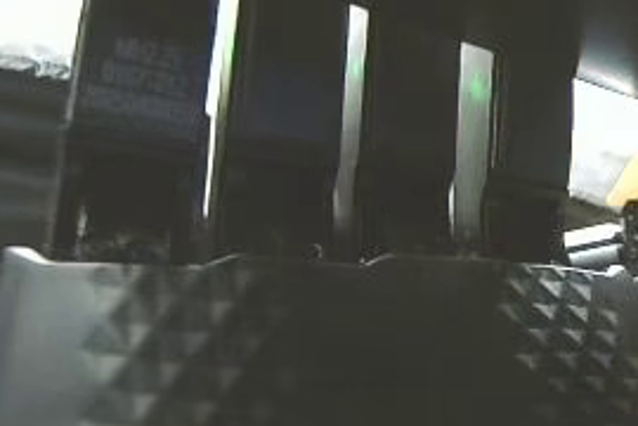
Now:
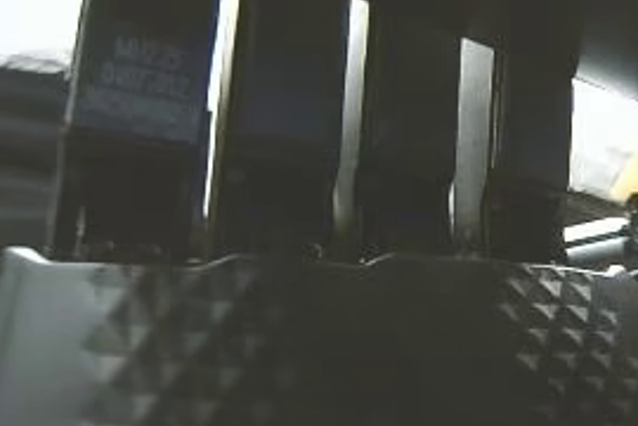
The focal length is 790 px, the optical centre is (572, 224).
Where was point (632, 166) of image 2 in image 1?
[629, 172]
